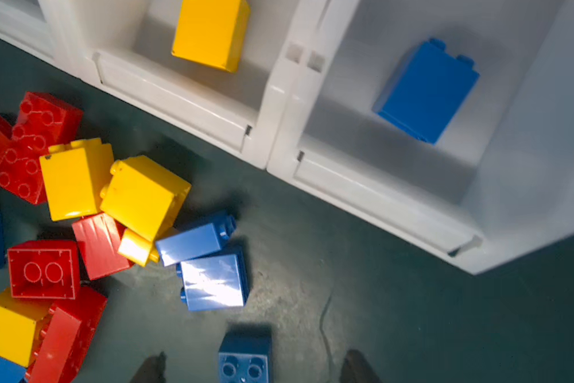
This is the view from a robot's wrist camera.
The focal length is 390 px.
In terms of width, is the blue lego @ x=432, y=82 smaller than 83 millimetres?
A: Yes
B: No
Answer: A
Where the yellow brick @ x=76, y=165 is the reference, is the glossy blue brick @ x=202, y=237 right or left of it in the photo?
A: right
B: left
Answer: A
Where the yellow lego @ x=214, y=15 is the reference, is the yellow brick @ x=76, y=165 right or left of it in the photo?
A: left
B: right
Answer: A
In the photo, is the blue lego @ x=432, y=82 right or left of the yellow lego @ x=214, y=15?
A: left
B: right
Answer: B
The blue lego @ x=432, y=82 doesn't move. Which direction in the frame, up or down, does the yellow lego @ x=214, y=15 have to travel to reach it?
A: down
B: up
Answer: A
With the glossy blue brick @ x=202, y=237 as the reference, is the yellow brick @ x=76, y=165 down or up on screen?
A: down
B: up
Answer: B
